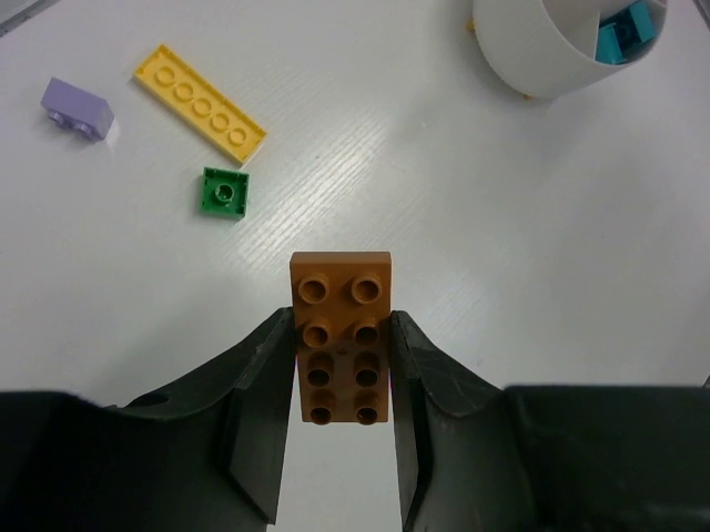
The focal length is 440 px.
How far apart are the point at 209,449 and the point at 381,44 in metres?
0.385

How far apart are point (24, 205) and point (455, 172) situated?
0.334 metres

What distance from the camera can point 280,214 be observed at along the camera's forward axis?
34.2 centimetres

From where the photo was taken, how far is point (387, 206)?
0.374 meters

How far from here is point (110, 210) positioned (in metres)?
0.301

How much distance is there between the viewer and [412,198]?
15.06 inches

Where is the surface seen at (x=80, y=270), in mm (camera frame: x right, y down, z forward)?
(-191, -1, 295)

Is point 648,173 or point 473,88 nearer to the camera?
point 473,88

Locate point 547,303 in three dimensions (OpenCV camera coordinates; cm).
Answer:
(19.0, 3.2, 43.4)

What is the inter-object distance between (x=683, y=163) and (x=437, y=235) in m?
0.349

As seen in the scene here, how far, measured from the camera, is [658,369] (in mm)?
487

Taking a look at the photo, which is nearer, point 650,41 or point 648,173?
point 650,41

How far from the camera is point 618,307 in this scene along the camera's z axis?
0.467 metres

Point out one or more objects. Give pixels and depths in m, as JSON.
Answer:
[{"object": "long yellow plate", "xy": [200, 99], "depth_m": 0.315}, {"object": "brown lego", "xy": [342, 338], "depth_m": 0.141}, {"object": "small green lego", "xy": [224, 193], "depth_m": 0.320}, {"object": "lilac lego", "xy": [77, 109], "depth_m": 0.268}]

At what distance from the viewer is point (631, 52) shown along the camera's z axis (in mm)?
367

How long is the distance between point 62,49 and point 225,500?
0.342m

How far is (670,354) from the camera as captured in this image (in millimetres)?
494
